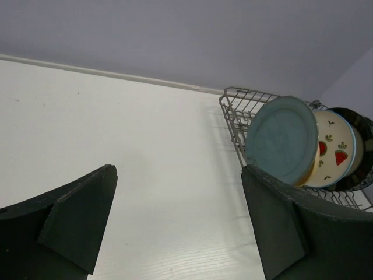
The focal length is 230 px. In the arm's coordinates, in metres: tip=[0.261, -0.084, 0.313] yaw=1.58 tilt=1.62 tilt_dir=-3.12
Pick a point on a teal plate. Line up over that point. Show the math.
Teal plate: pixel (279, 140)
Where the gripper would land: (121, 273)
Error right in the picture: about 0.294 m
Error up in the picture: about 0.266 m
Picture right, in the arm's axes = (cos(yaw), sin(yaw)) = (cos(1.58), sin(1.58)) = (-0.009, 1.000)
Picture up, in the arm's axes = (-sin(yaw), cos(yaw)) = (-1.000, -0.009)
Move = error right * picture right + error up * picture up = 0.294 * (-0.009, 1.000) + 0.266 * (-1.000, -0.009) = (-0.269, 0.292) m
New position = tip + move = (0.261, -0.084) + (-0.269, 0.292) = (-0.008, 0.208) m
Distance to move = sqrt((-0.269)^2 + 0.292^2) = 0.397 m
Lined up before moving (within 0.02 m)? 0.397 >= 0.02, so no
